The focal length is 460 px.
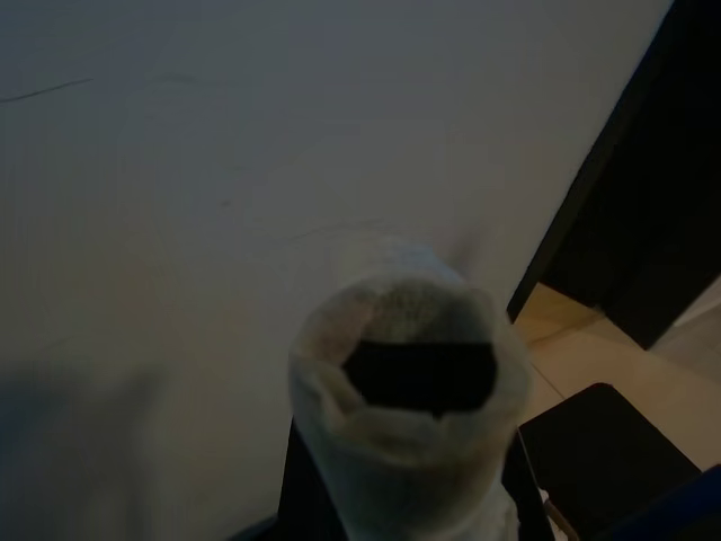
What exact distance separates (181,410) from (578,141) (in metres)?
0.405

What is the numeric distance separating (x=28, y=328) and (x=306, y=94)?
201 mm

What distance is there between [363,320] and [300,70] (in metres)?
0.208

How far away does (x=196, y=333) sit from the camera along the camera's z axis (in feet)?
1.034

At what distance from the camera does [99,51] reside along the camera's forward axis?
7.56 inches

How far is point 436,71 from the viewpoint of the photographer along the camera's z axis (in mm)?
284

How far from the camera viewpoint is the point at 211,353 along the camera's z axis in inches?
13.13

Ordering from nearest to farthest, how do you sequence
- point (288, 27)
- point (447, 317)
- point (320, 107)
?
point (447, 317)
point (288, 27)
point (320, 107)

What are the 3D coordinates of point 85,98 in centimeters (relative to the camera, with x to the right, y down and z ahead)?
(-12.3, -7.6, 20.0)

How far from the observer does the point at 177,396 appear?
342 millimetres

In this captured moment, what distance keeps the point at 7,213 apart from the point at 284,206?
5.52 inches

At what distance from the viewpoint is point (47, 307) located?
25.0 centimetres

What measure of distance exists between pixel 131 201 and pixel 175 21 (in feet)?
0.299

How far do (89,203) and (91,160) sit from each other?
23mm

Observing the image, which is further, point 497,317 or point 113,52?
point 113,52

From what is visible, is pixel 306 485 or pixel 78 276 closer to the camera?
pixel 306 485

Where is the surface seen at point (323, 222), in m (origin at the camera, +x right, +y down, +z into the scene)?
(-0.028, -0.033, 0.313)

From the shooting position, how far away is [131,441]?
0.347 m

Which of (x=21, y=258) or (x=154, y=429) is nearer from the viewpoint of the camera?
(x=21, y=258)

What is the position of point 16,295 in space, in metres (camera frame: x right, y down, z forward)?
(-0.182, 0.013, 0.238)

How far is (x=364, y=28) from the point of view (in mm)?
244

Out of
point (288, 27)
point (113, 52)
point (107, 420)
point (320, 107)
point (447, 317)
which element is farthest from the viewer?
point (107, 420)

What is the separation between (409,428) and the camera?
0.064 metres
